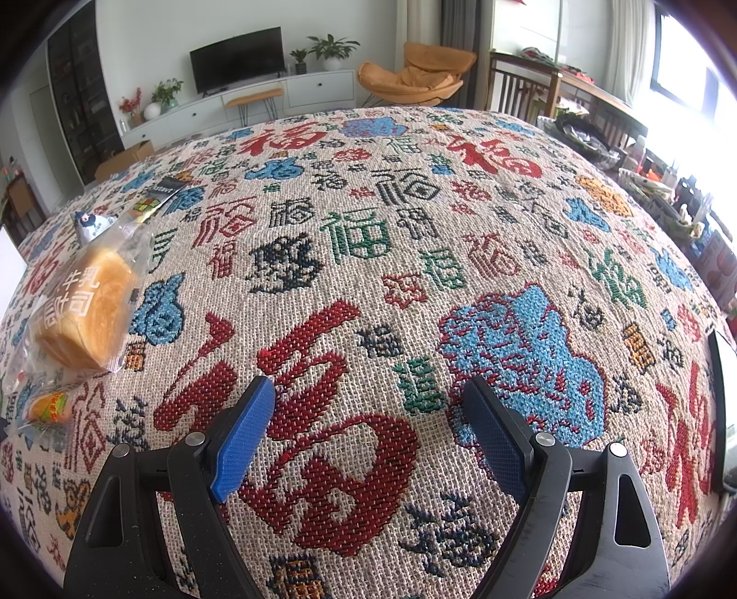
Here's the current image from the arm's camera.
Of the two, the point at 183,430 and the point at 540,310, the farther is the point at 540,310.
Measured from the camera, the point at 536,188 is 9in away.
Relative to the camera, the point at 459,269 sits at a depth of 6in.
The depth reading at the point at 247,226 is 8in.
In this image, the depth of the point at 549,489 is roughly 2in.
